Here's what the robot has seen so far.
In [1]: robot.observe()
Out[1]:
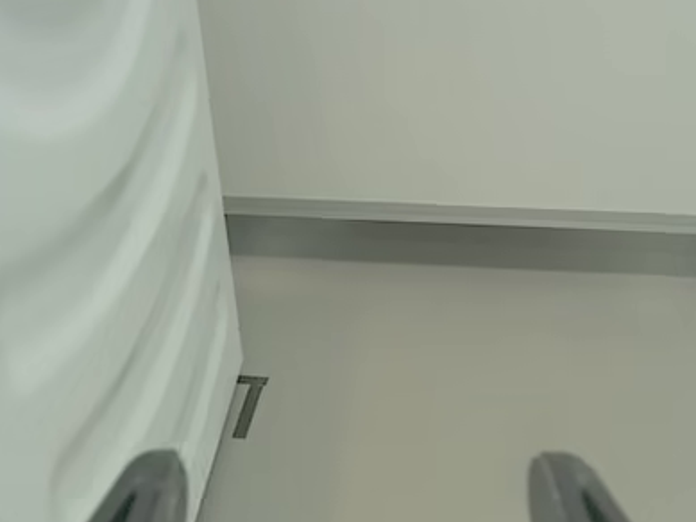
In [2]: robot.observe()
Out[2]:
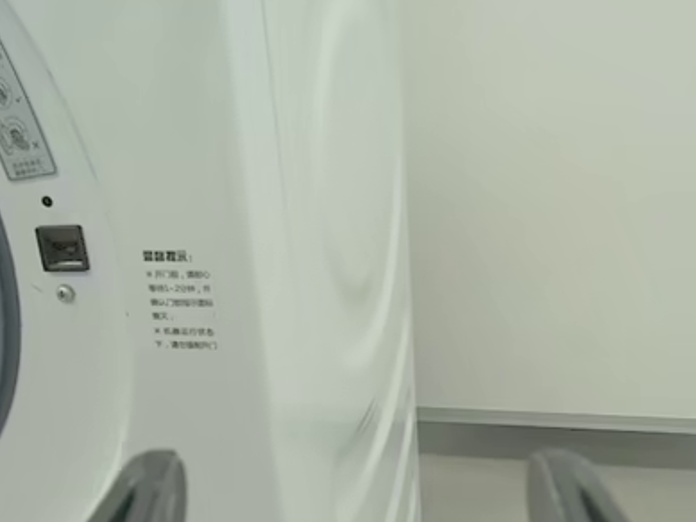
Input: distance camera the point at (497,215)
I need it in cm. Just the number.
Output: 100.5
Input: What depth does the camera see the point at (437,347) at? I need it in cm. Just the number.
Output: 106.0
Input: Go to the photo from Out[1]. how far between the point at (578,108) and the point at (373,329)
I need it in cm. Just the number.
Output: 27.2
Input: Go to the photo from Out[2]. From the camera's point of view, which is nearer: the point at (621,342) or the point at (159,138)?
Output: point at (159,138)
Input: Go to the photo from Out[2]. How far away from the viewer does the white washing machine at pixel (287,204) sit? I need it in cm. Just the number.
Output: 42.6
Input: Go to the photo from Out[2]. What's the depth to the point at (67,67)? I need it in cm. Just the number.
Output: 37.0
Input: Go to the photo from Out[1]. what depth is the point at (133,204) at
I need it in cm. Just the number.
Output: 51.3
